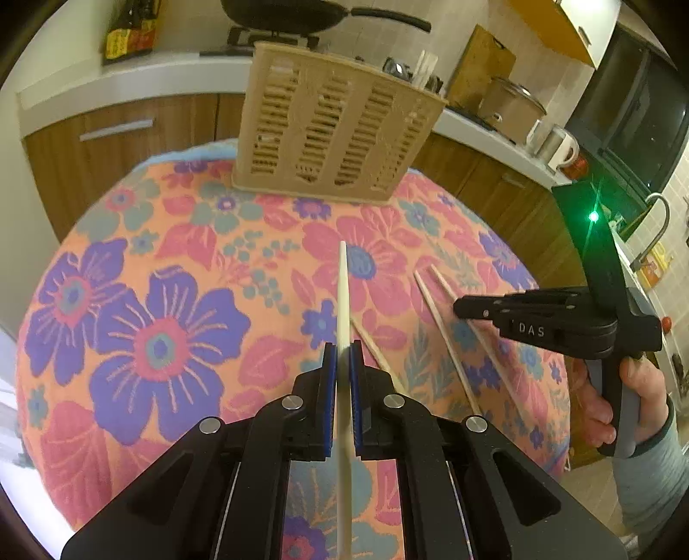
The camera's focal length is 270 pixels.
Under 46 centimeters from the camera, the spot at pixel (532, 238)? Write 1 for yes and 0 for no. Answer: 0
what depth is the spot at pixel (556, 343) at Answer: 11.7 centimeters
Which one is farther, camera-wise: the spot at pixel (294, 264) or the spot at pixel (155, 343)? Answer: the spot at pixel (294, 264)
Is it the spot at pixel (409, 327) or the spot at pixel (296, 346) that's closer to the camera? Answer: the spot at pixel (296, 346)
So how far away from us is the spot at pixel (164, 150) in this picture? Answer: 32.1 centimeters
